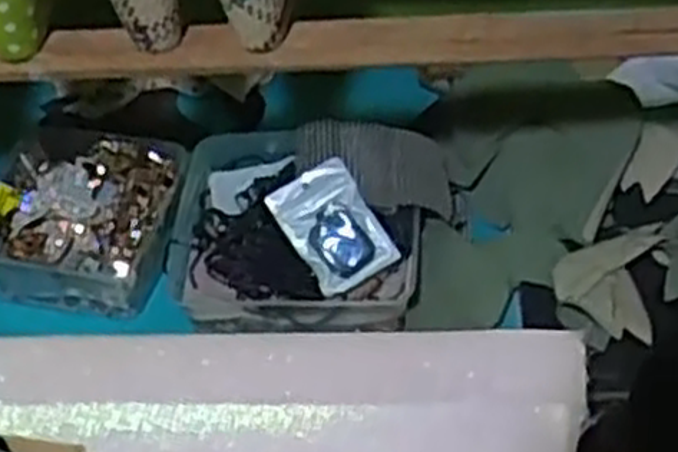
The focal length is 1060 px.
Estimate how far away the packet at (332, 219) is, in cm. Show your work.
Endpoints: (298, 175), (365, 281)
Real span ≈ 10.1 cm
Span in the image = √((365 - 298)² + (281 - 175)²) = 125 px
Distance = focal length × real span / span in the image = 1060 × 10.1 / 125 = 85.6 cm
